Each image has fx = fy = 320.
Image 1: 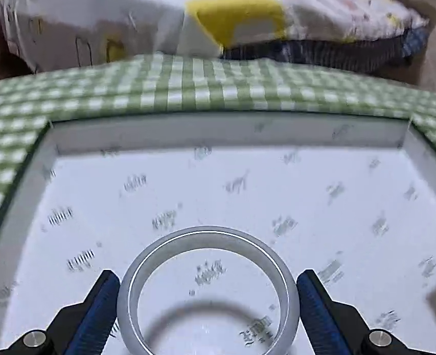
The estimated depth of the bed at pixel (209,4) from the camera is 0.456m.
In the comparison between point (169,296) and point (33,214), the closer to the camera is point (169,296).
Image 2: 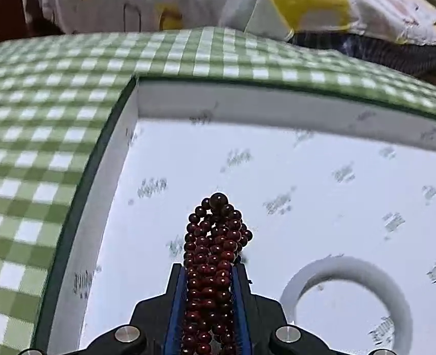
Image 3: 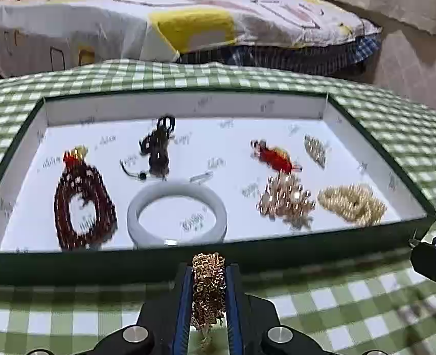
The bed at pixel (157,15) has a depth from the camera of 0.533m.
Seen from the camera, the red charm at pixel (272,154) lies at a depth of 0.283m.
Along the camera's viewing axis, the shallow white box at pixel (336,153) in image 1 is 0.264m out.
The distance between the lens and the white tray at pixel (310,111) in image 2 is 0.225m.
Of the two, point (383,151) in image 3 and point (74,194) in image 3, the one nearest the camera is point (74,194) in image 3.
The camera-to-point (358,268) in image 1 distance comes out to 0.177m.
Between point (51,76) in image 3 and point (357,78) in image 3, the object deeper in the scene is point (357,78) in image 3.
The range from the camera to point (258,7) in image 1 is 0.509m.
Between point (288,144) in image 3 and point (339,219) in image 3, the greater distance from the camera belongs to point (288,144) in image 3.
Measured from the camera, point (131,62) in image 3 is 0.503m away.
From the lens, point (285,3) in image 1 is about 0.549m away.
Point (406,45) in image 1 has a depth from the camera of 1.128m.
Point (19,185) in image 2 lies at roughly 0.172m from the camera.
